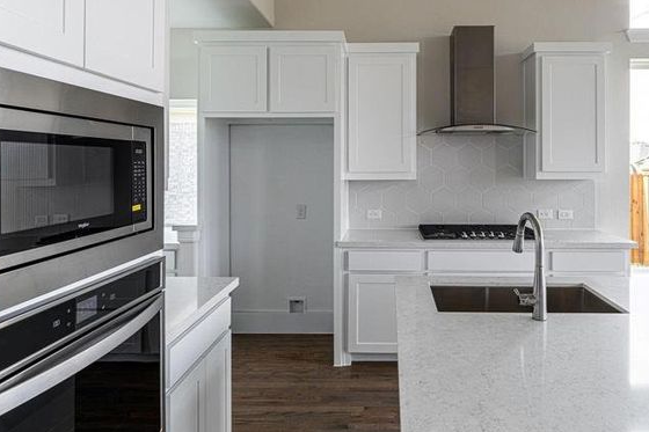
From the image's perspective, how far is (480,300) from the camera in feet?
7.50

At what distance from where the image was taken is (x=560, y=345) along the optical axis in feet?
5.00

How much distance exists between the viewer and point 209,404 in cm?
227

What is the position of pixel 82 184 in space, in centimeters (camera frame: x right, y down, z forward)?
(-48, -7, 122)

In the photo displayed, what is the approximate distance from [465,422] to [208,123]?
350cm

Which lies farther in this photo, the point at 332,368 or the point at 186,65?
the point at 186,65

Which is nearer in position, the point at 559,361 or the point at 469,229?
the point at 559,361

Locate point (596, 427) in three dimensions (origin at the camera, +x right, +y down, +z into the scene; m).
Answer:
(0.52, 0.40, 1.05)

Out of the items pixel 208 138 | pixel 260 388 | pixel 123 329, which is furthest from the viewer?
pixel 208 138

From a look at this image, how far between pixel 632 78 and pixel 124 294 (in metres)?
4.29

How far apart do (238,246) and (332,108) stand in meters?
1.43

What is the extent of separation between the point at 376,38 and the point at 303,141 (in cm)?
100

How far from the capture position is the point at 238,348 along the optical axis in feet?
14.2

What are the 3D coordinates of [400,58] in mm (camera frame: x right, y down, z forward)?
(550, -1137, 4019)

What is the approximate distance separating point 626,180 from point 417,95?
1.78 m

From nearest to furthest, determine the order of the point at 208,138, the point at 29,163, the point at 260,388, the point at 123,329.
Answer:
the point at 29,163, the point at 123,329, the point at 260,388, the point at 208,138

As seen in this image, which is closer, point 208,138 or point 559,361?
point 559,361

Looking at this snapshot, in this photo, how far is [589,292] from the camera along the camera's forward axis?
219cm

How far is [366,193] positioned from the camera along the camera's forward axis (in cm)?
450

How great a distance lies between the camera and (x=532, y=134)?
404cm

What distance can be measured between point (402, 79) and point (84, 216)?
3155mm

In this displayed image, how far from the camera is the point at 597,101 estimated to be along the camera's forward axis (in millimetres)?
3837

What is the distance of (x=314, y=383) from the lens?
143 inches
